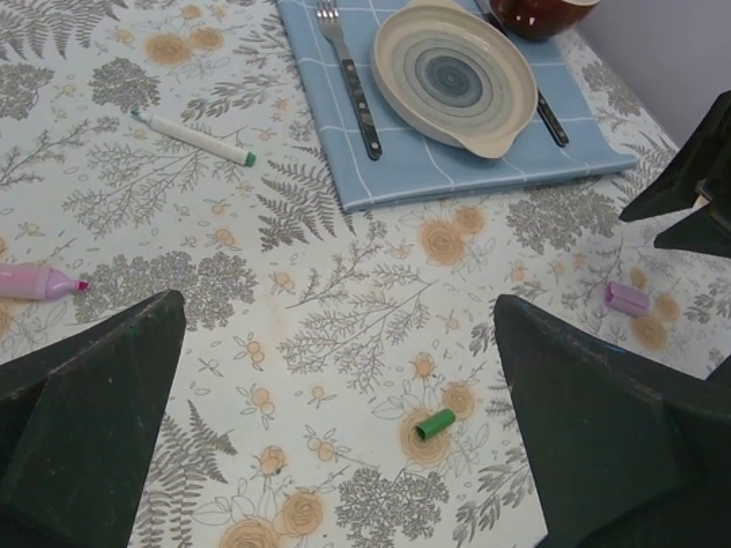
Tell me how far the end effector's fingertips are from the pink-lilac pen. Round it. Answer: The gap from the gripper tips to the pink-lilac pen is around 31 cm.
